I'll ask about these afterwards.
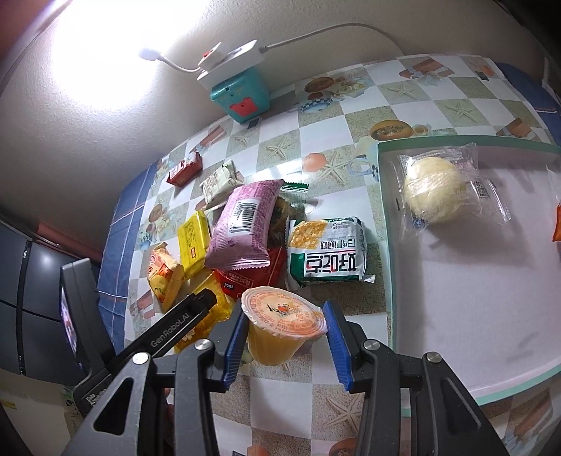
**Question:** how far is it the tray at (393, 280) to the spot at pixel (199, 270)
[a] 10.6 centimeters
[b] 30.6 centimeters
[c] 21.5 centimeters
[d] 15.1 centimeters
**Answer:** c

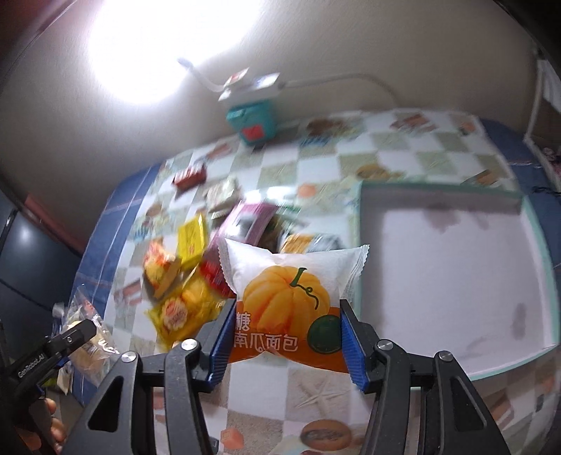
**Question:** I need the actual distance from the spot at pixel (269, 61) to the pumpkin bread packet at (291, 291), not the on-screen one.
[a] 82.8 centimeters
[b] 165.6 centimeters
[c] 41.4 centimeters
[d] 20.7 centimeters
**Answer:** c

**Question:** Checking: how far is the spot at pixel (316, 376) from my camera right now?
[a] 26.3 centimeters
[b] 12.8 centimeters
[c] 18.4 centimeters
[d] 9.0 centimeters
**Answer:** c

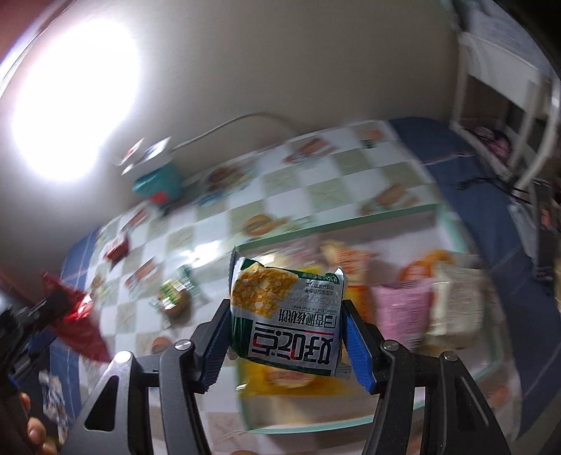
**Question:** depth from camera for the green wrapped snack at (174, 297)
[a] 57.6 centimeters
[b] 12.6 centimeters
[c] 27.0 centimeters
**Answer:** c

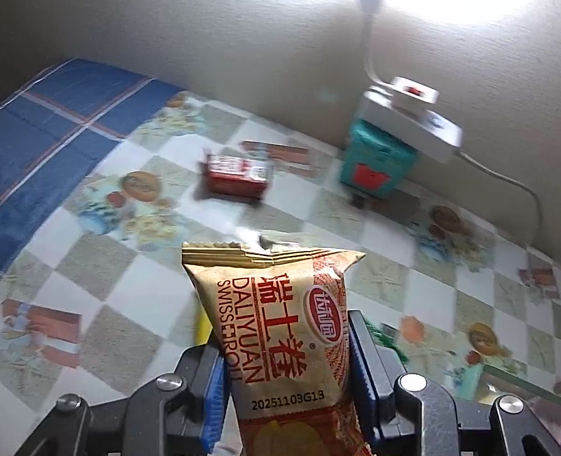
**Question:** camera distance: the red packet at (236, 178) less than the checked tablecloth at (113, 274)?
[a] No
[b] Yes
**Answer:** a

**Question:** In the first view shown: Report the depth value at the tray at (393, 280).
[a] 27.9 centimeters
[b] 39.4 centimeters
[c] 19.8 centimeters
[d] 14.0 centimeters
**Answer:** d

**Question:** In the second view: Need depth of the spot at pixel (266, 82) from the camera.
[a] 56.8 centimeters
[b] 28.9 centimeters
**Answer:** b

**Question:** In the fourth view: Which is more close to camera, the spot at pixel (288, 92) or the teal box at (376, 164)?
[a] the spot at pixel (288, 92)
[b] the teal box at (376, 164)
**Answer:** b

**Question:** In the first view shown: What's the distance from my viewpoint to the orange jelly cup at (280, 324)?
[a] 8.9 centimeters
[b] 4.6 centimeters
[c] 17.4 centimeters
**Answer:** a

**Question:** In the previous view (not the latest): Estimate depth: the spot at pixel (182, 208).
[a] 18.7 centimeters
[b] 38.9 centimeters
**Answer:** b

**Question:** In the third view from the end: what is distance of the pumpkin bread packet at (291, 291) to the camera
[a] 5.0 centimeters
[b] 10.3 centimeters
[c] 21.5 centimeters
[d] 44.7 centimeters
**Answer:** b

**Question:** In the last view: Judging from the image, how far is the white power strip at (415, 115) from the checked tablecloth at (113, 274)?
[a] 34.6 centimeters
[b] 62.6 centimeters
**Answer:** a

